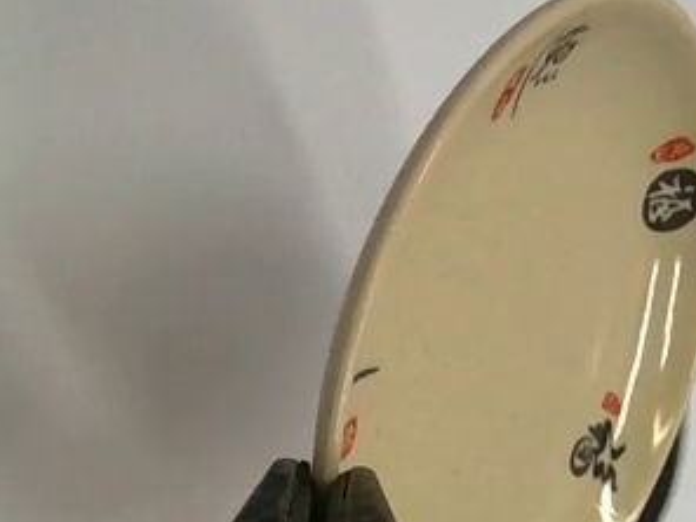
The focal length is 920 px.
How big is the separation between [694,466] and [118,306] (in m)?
0.346

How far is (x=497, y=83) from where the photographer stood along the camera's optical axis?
0.154 meters

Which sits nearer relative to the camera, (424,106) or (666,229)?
(666,229)

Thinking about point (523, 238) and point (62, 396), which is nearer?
point (523, 238)

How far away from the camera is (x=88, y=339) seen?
0.778ft

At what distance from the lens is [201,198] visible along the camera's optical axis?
0.890ft

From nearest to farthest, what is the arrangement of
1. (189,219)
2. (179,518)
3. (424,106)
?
(179,518), (189,219), (424,106)

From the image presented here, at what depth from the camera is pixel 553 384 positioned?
0.213m

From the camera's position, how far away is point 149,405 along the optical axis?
0.246 metres

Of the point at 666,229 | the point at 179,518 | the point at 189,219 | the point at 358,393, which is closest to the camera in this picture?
the point at 358,393

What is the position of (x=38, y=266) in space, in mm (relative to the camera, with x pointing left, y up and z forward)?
(77, -2, 231)

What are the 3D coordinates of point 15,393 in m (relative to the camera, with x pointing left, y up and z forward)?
(0.080, -0.032, 0.221)

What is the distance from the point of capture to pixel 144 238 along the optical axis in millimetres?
255

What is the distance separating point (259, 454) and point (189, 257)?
61 mm

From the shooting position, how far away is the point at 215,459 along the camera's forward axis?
25.7 centimetres

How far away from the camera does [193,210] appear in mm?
268

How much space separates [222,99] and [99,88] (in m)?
0.041

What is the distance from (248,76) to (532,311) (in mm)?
135

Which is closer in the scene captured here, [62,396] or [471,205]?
[471,205]

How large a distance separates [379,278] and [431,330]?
0.118 feet

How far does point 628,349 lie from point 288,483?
0.125 m

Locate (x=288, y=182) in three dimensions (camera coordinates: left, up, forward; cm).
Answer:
(1.9, 2.4, 29.7)

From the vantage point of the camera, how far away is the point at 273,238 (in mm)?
289
